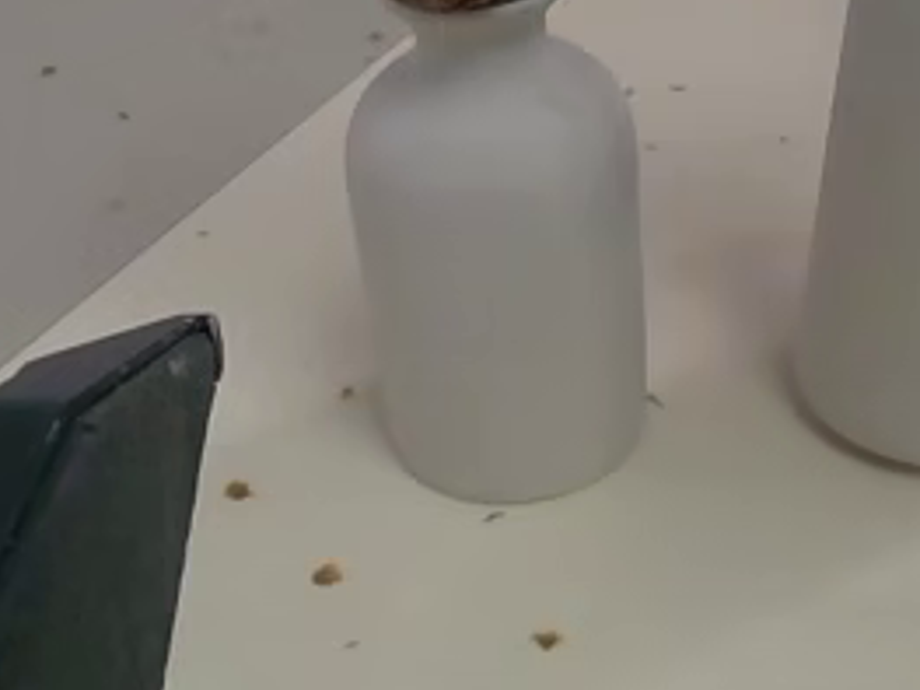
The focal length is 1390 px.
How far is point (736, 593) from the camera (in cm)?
34.8
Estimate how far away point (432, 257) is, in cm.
34.2
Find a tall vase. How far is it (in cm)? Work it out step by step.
Position in the image: (494, 141)
Opposite edges: (357, 251), (638, 212)
Size in pixels = √((638 − 357)² + (251 − 212)²) = 284 px
Physical size ≈ 7.3 cm
Distance = focal length × physical size / size in pixels = 1390 × 7.3 / 284 = 35.7 cm
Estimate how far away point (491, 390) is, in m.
0.359
